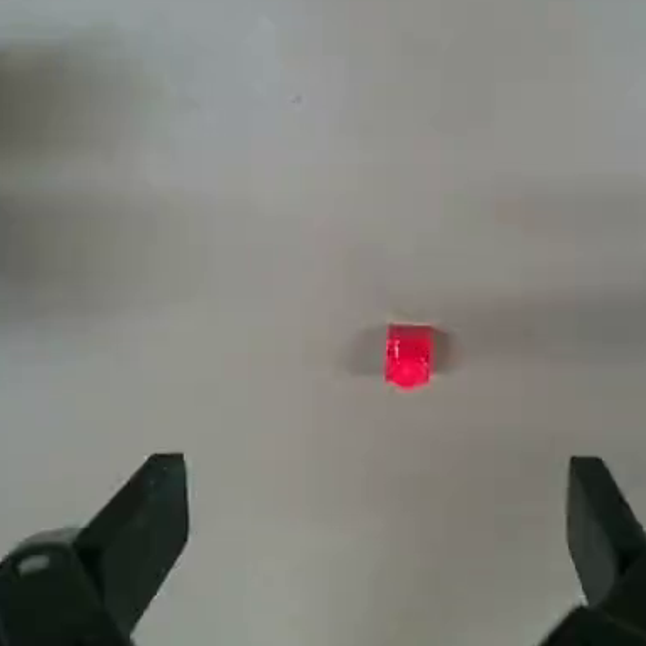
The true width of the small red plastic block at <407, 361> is 3.0 cm.
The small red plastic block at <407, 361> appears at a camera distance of 42.9 cm.
